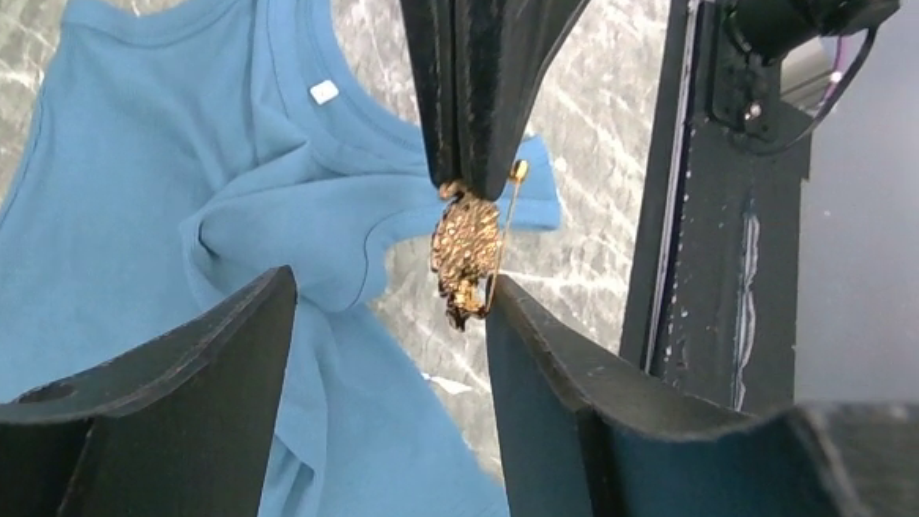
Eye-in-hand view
The answer for where the brooch seen at (465, 249) is vertically in the image relative to the white neck label seen at (325, 93) is down.
The white neck label seen at (325, 93) sits, compared with the brooch seen at (465, 249), to the left in the photo.
In terms of distance from the viewer, the brooch seen at (465, 249) is, compared with the white neck label seen at (325, 93), closer.
